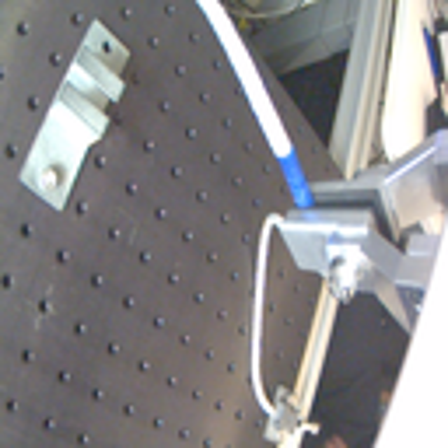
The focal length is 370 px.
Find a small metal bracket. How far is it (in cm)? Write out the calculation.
Pixel: (78, 120)
Edges: (52, 102), (106, 129)
Size in pixels = sqrt((106 - 52)^2 + (129 - 102)^2) = 60 px
Real size: about 3.2 cm
Distance from the camera = focal length * real size / size in pixels = 370 * 3.2 / 60 = 19.7 cm
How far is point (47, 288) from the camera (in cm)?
19.6
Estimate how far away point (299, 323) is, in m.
0.332
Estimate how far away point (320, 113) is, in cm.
82.8
